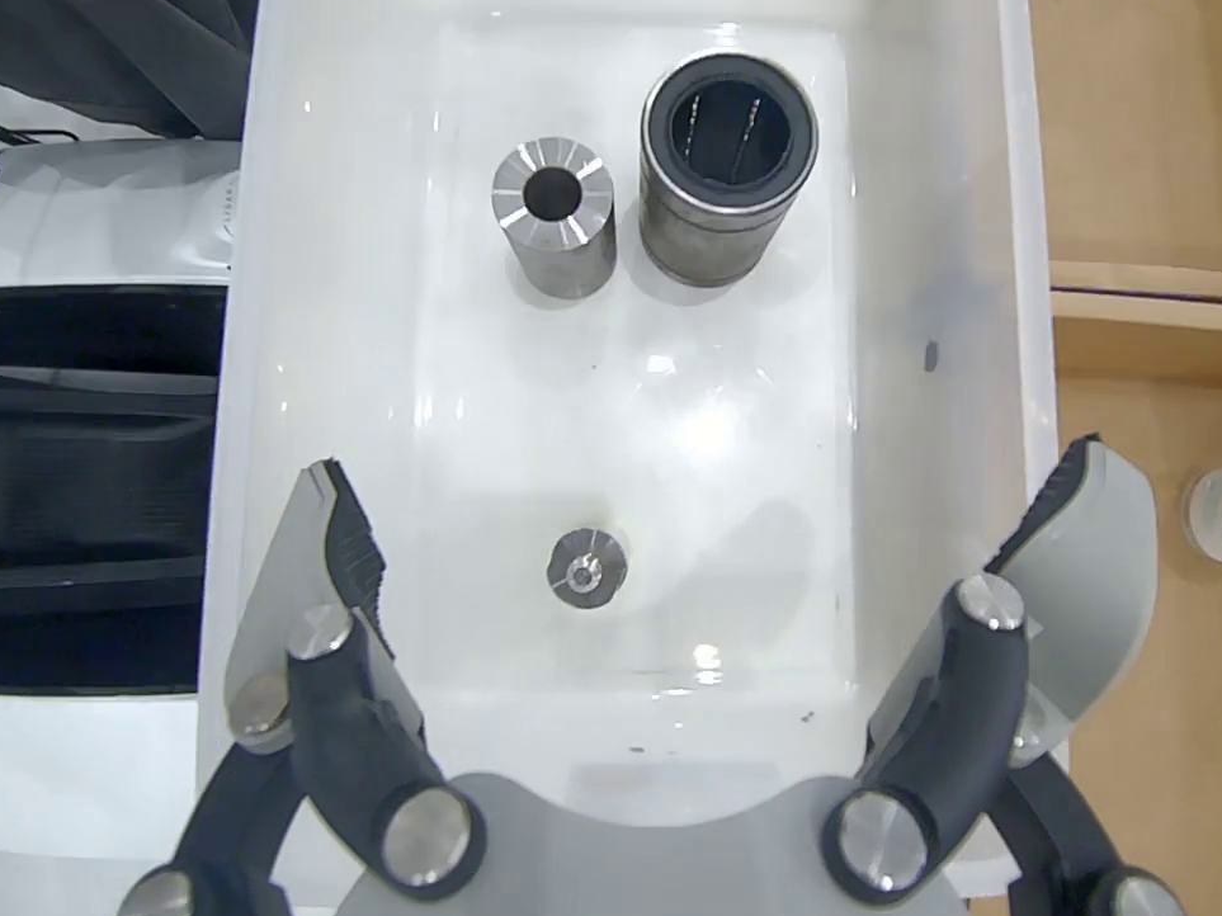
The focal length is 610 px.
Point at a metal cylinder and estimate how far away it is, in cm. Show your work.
Pixel: (729, 127)
Edge pixels: (641, 169), (811, 169)
Apparent span = 811 − 641 = 170 px
True span ≈ 4.9 cm
Distance from the camera = focal length × true span / apparent span = 610 × 4.9 / 170 = 17.6 cm
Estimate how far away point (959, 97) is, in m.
0.17
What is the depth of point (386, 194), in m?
0.23
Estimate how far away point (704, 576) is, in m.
0.24
